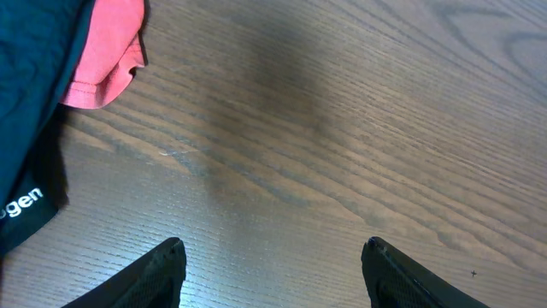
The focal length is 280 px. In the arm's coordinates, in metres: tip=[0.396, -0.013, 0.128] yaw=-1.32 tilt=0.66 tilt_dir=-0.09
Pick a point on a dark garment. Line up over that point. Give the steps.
Dark garment: pixel (44, 26)
Going straight down, the gripper lands at: (232, 221)
Gap right in the picture ≈ -0.125 m
Gap up in the picture ≈ 0.123 m
Picture right, in the arm's axes = (cos(yaw), sin(yaw)) = (cos(-1.32), sin(-1.32)) = (0.248, -0.969)
Picture up, in the arm's axes = (-sin(yaw), cos(yaw)) = (0.969, 0.248)
Move = gap right × picture right + gap up × picture up = -0.125 × (0.248, -0.969) + 0.123 × (0.969, 0.248) = (0.088, 0.152) m
New position = tip + move = (0.396, -0.013) + (0.088, 0.152) = (0.484, 0.139) m
Distance to move = √(0.088² + 0.152²) = 0.176 m
Lined up before the move (within 0.02 m)? 0.176 ≥ 0.02, so no
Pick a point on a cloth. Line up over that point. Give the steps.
Cloth: pixel (113, 52)
Going straight down, the gripper lands at: (232, 221)
Gap right in the picture ≈ -0.093 m
Gap up in the picture ≈ 0.123 m
Picture right, in the arm's axes = (cos(yaw), sin(yaw)) = (cos(-1.32), sin(-1.32)) = (0.248, -0.969)
Picture up, in the arm's axes = (-sin(yaw), cos(yaw)) = (0.969, 0.248)
Move = gap right × picture right + gap up × picture up = -0.093 × (0.248, -0.969) + 0.123 × (0.969, 0.248) = (0.096, 0.121) m
New position = tip + move = (0.396, -0.013) + (0.096, 0.121) = (0.492, 0.108) m
Distance to move = √(0.096² + 0.121²) = 0.154 m
Lined up before the move (within 0.02 m)? 0.154 ≥ 0.02, so no
